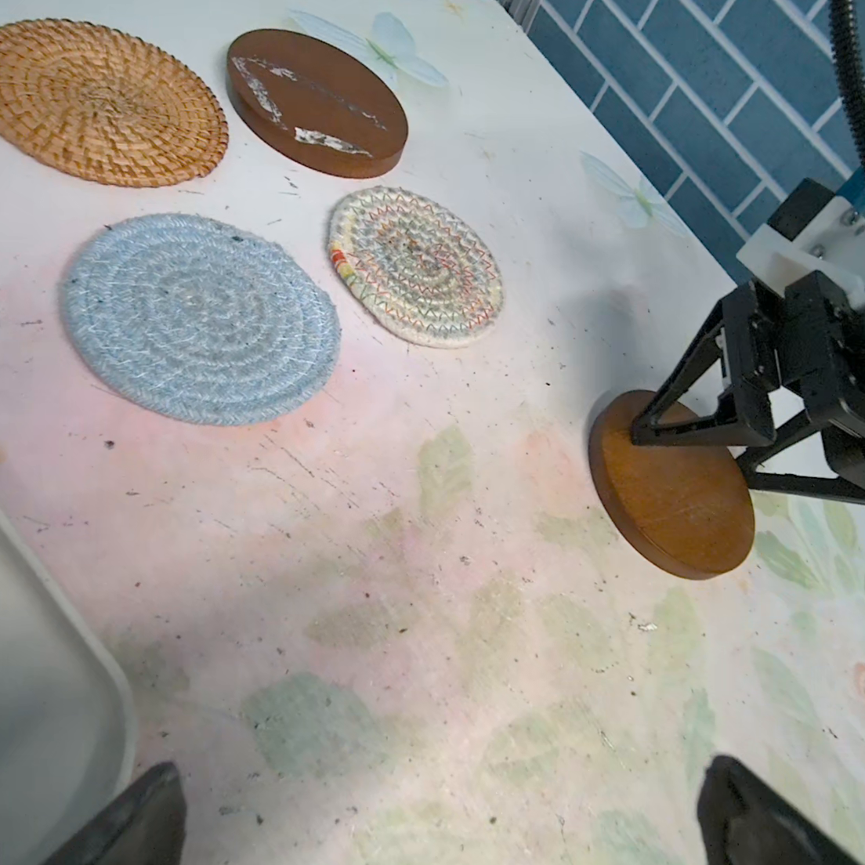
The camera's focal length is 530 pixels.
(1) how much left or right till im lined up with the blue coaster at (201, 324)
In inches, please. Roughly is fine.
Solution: 4 in to the left
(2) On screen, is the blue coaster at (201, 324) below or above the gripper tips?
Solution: above
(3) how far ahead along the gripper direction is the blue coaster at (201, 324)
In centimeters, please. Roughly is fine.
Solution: 17 cm
